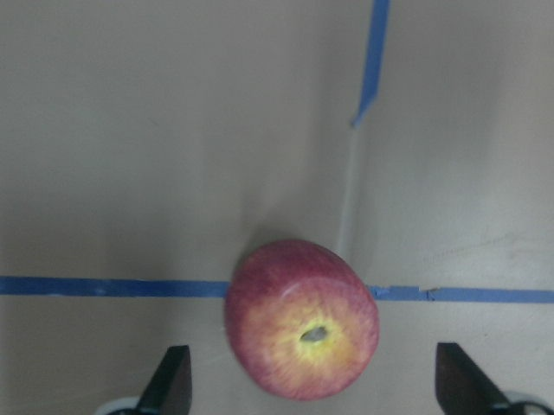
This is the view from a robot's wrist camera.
Prompt: How far back from the lens is the point at (x=218, y=357)?
Response: 26.0 cm

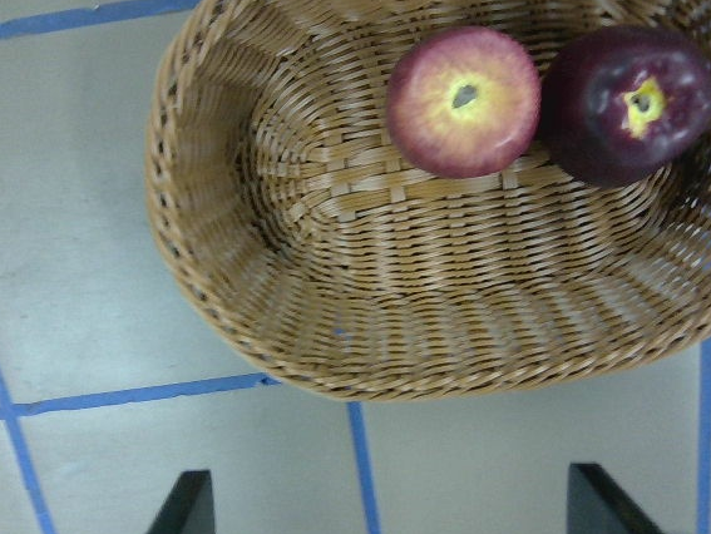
Prompt: How far back from the lens is the point at (x=424, y=449)?
Response: 40.5 cm

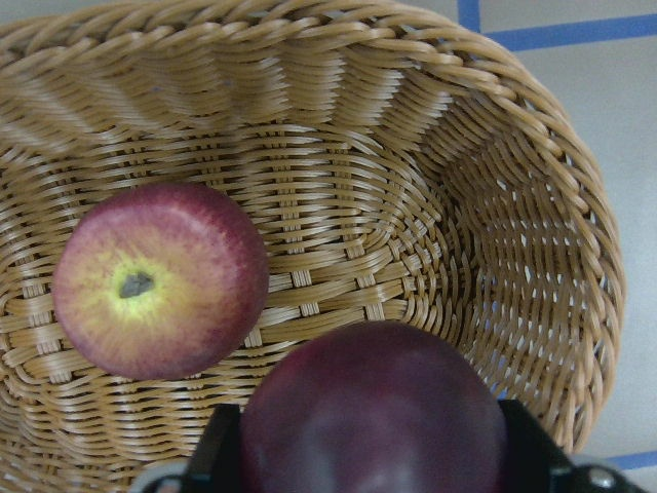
Prompt: How far back from the lens is the point at (x=381, y=336)?
Response: 13.7 cm

